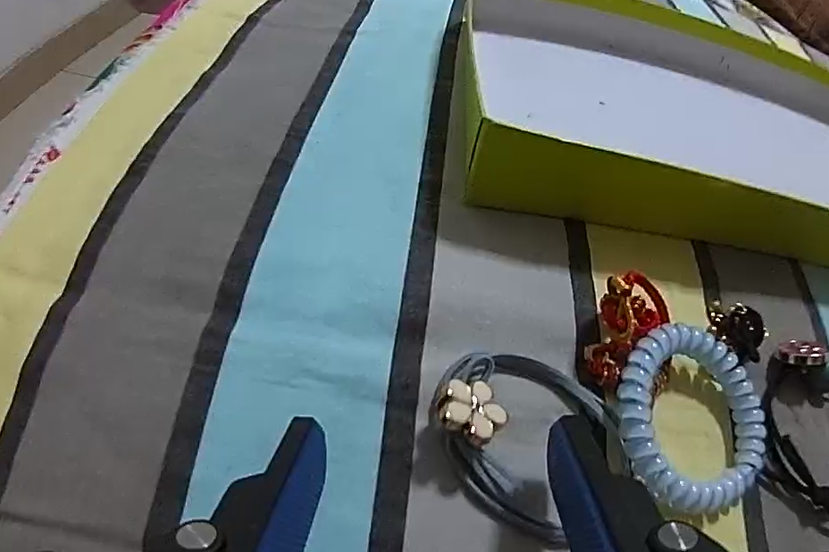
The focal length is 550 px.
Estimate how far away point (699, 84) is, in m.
0.269
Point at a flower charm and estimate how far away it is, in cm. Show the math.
Pixel: (469, 413)
Edge pixels: (443, 391), (501, 427)
Apparent size = √((501 − 443)² + (427 − 391)²) = 68 px
Real size ≈ 1.6 cm
Depth = focal length × real size ÷ apparent size = 550 × 1.6 ÷ 68 = 12.9 cm
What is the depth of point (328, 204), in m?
0.173
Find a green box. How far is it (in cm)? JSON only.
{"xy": [688, 118], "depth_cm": 24.1}
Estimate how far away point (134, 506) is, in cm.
10.8
